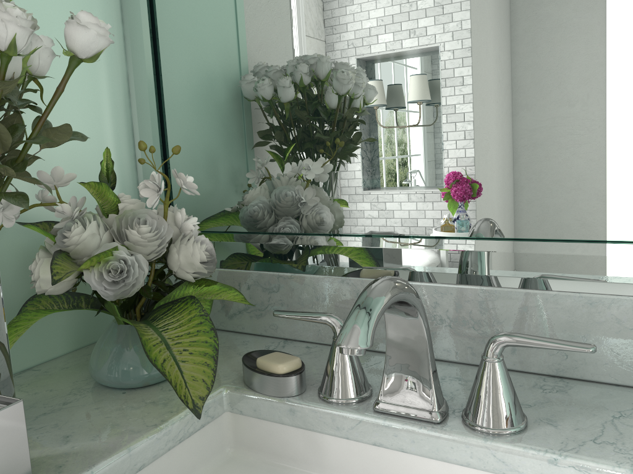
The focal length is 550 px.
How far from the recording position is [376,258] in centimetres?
96

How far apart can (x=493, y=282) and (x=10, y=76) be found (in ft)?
2.44

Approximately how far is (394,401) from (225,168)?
58 cm

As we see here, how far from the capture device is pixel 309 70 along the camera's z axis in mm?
991

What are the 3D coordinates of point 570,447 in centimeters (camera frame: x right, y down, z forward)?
(30, 27, 64)

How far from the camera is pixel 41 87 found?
0.83 meters

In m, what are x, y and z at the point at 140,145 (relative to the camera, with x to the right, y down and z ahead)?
(-0.25, -0.10, 0.79)

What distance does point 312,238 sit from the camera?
1018 mm

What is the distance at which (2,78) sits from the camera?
0.66m

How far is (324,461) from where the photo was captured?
0.80 metres

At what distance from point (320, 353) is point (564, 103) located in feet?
1.90

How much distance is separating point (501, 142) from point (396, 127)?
0.17 meters

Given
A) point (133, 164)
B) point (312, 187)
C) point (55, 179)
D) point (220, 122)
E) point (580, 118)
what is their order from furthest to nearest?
point (133, 164) → point (220, 122) → point (312, 187) → point (55, 179) → point (580, 118)

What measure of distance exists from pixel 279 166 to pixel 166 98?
0.32m

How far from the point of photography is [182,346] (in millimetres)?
795

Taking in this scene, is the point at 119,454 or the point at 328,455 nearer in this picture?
the point at 119,454

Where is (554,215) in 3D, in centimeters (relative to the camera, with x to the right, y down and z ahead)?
(36, 0, 82)

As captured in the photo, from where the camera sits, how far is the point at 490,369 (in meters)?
0.69

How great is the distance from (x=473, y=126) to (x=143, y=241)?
1.78 feet

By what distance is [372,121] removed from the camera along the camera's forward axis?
0.94m

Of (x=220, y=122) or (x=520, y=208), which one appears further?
(x=220, y=122)

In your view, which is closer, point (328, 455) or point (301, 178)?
point (328, 455)

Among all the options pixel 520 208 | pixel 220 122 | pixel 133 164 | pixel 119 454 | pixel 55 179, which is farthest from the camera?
pixel 133 164
